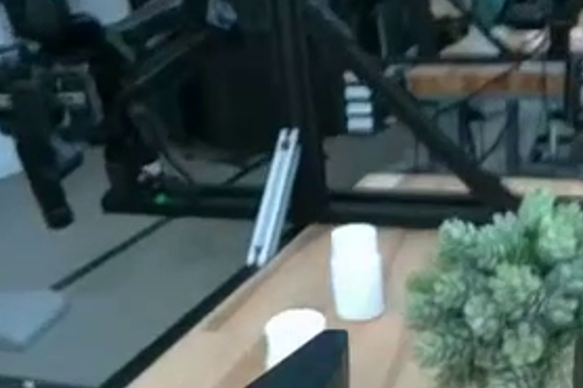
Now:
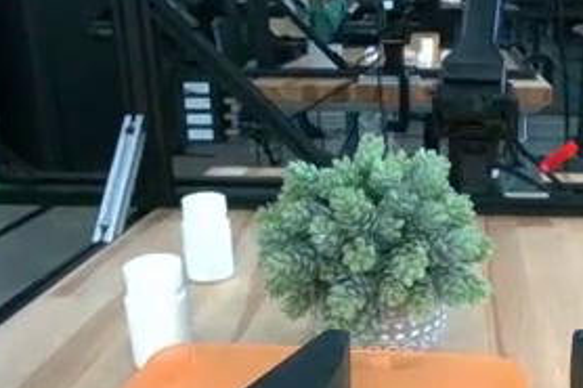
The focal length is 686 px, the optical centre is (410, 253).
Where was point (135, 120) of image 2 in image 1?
[290, 134]
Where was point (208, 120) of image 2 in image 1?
[368, 109]
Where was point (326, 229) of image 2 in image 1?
[484, 312]
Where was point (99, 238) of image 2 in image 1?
[253, 260]
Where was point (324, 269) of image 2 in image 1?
[480, 354]
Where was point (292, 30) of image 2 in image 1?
[453, 10]
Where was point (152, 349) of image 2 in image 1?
out of view
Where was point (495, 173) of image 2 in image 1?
out of view
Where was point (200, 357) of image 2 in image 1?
out of view
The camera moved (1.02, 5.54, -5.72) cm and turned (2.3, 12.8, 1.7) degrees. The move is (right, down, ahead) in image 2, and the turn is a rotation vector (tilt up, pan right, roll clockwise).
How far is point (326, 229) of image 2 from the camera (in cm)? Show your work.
In image 1: (484, 312)
Lens distortion: small
Corrected for the turn = (484, 312) rotated by (-2.3, -12.8, -1.7) degrees = (332, 340)
Parallax in y = 340 - 229 = 111 px
Pixels from centre = 340 - 253 = 87 px
Depth = (focal length * move down - pixels from centre * move ahead) / parallax = (686 * 5.54 - 87 * (-5.72)) / 111 = (3800.44 - (-497.64)) / 111 = 4298.08 / 111 = 38.7 cm
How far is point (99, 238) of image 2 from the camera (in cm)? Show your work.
In image 1: (253, 260)
Lens distortion: small
Corrected for the turn = (253, 260) rotated by (-2.3, -12.8, -1.7) degrees = (80, 297)
Parallax in y = 297 - 238 = 59 px
Pixels from centre = 297 - 253 = 44 px
Depth = (focal length * move down - pixels from centre * move ahead) / parallax = (686 * 5.54 - 44 * (-5.72)) / 59 = (3800.44 - (-251.68)) / 59 = 4052.12 / 59 = 68.7 cm
